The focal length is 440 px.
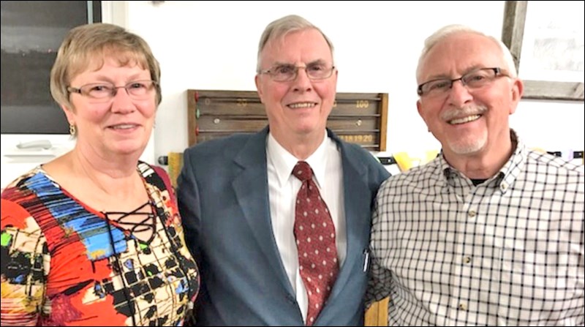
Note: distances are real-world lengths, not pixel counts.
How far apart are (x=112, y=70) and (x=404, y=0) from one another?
1.54 metres

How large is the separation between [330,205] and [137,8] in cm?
100

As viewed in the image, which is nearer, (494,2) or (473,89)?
(473,89)

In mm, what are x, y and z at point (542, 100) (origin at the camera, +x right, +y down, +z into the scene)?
(1011, -254, 1766)

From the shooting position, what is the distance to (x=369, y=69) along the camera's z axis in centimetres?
190

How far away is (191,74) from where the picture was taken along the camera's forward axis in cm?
167

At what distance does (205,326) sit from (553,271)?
78 centimetres

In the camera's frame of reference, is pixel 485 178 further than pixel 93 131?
Yes

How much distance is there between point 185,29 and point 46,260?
1141 mm

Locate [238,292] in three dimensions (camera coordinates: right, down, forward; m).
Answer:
(-0.12, 0.30, 1.01)

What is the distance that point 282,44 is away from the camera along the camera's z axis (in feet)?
3.60

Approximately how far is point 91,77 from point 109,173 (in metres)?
0.20

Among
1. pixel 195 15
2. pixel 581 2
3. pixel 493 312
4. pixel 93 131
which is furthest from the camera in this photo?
pixel 581 2

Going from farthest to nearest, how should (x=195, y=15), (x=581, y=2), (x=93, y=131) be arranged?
(x=581, y=2) → (x=195, y=15) → (x=93, y=131)

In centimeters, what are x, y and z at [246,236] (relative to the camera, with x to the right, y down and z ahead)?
(-11, 17, 103)

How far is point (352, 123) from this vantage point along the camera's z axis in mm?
1879

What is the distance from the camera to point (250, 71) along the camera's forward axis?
5.73 ft

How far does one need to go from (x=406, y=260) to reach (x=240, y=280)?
1.32 ft

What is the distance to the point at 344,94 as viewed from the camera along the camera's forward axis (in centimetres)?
185

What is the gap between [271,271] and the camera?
1003mm

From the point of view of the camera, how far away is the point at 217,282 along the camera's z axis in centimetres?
103

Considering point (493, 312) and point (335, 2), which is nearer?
point (493, 312)

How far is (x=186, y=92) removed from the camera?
165cm
